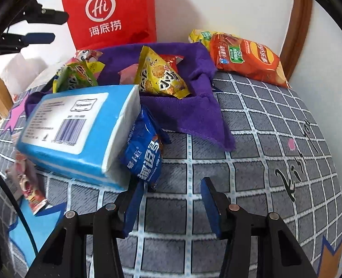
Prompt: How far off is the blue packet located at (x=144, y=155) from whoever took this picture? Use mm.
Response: 105 millimeters.

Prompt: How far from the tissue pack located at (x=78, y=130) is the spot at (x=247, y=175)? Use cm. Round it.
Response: 16 centimeters.

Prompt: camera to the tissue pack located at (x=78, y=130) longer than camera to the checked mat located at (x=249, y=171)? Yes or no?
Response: No.

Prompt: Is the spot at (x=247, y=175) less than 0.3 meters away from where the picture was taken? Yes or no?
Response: Yes.

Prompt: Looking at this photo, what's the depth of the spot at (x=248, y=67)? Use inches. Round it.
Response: 9 inches.

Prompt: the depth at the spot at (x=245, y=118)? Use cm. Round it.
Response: 17 centimeters.

